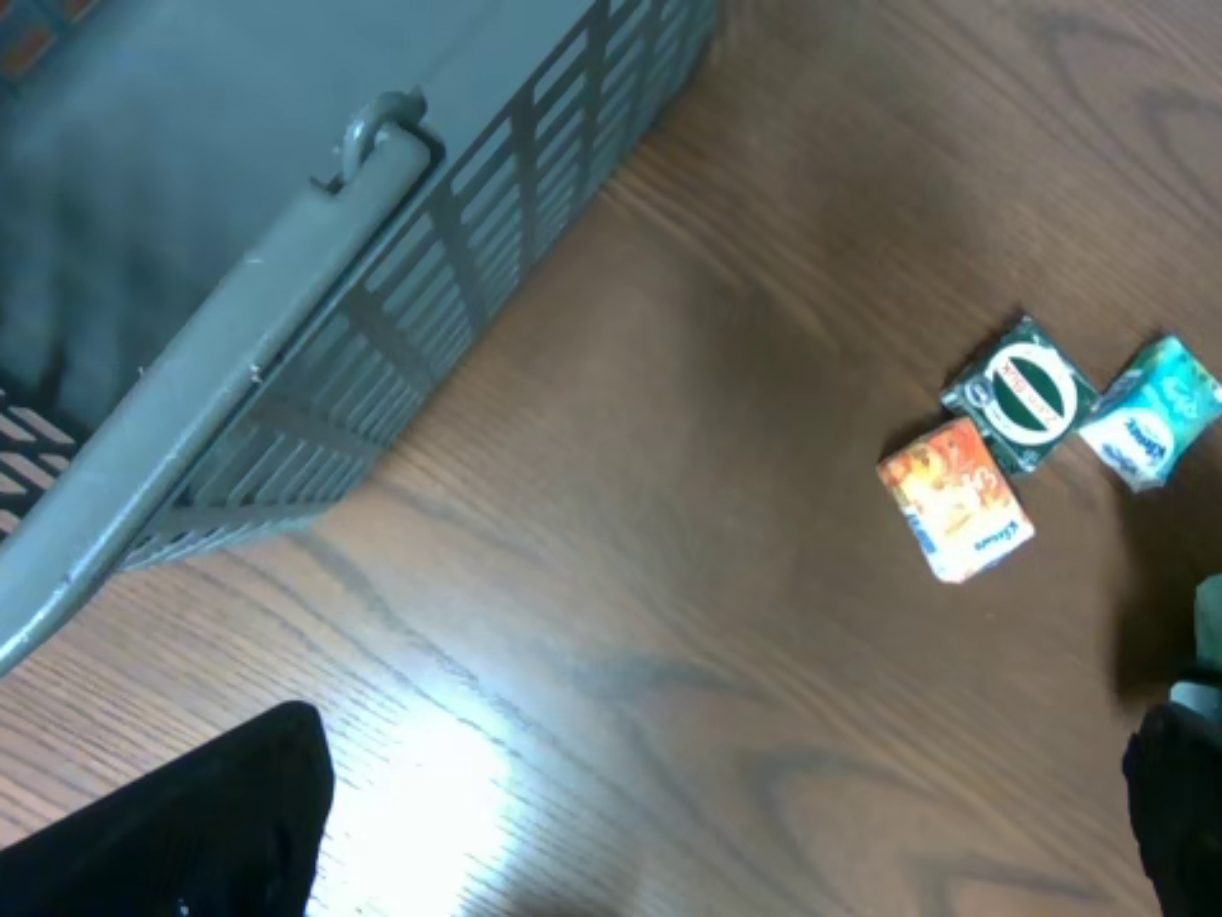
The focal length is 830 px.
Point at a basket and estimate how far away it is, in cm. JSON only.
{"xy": [131, 434], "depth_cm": 16.7}
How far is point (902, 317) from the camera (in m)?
0.470
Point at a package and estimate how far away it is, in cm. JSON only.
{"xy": [945, 480], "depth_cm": 42.9}
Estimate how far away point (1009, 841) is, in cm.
44.4
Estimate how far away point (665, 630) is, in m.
0.430
